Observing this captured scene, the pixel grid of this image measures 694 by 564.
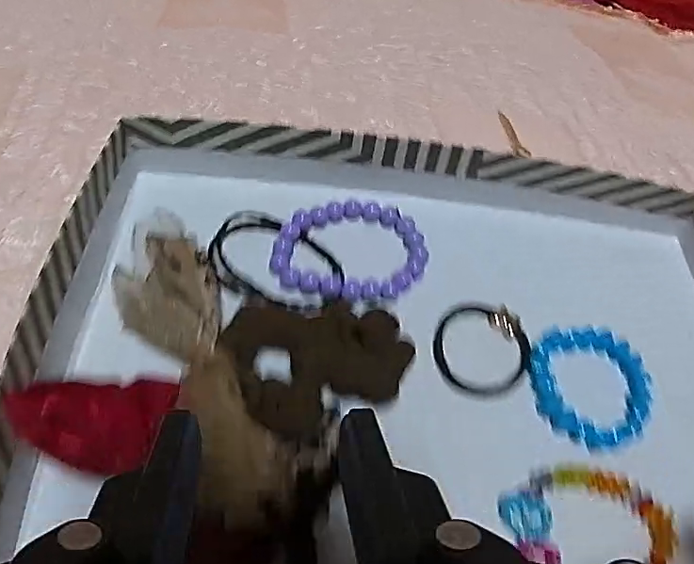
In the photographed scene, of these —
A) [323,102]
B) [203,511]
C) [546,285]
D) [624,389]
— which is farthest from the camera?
[323,102]

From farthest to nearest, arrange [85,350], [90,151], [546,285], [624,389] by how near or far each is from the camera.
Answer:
[90,151]
[546,285]
[624,389]
[85,350]

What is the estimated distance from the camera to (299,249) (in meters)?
0.269

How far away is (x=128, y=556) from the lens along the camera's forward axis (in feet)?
0.236

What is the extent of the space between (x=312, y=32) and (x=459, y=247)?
23.3 centimetres

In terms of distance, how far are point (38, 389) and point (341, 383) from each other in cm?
10.8

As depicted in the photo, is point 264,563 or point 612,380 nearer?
point 264,563

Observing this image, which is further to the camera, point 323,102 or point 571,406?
point 323,102

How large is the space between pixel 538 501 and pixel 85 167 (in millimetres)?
280

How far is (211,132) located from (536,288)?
17.7 centimetres

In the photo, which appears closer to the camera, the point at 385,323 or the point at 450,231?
the point at 385,323

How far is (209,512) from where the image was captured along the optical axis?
0.537 feet

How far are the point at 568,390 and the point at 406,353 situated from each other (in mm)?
79

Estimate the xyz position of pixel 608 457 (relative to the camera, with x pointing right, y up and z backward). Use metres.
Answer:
(0.114, -0.074, -0.224)

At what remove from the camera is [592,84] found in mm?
428

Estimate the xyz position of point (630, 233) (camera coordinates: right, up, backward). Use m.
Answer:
(0.167, 0.027, -0.310)

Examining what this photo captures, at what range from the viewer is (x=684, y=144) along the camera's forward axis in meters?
0.396

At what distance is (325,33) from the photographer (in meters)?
0.416

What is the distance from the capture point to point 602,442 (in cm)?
22.7

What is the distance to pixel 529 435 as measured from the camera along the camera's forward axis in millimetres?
227

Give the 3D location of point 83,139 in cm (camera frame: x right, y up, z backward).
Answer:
(-15.3, 8.5, -30.8)

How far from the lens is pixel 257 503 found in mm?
166

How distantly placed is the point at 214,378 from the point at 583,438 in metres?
0.156
